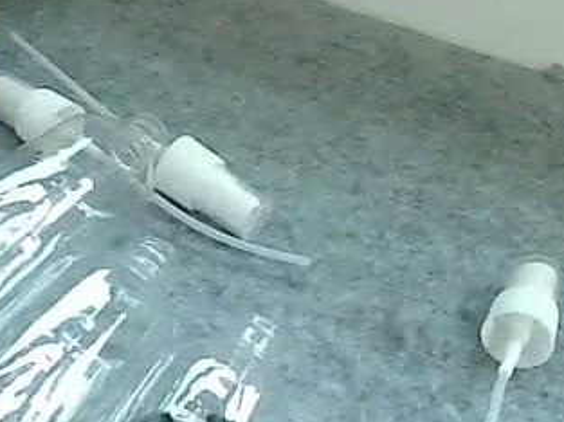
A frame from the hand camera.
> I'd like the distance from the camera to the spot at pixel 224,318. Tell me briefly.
Depth: 26.3 cm.
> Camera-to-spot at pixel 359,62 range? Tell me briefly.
Approximately 40.6 cm.
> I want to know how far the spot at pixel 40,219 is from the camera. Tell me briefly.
Estimated at 25.4 cm.
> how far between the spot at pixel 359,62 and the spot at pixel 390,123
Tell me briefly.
Looks like 5.0 cm.
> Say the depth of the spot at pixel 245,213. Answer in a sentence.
The spot at pixel 245,213 sits about 28.7 cm away.
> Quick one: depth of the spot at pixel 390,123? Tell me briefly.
About 37.1 cm.
